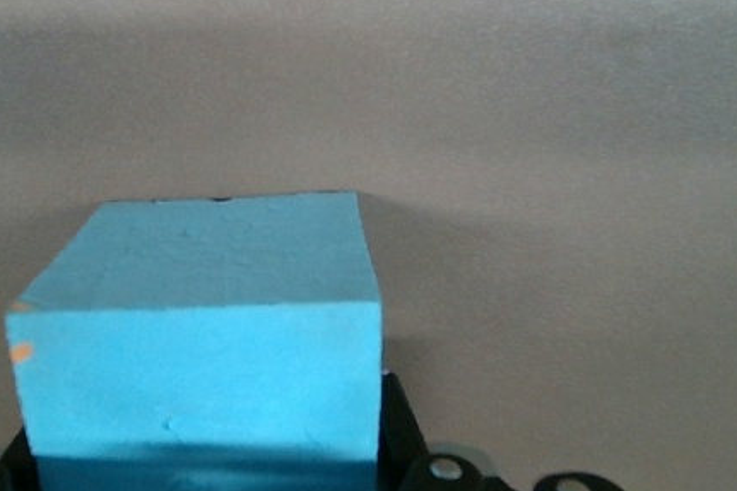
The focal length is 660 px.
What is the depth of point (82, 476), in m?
0.114
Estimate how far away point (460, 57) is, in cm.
15.0
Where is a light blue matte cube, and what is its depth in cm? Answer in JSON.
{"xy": [197, 343], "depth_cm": 10.5}
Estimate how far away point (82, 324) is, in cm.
10.5
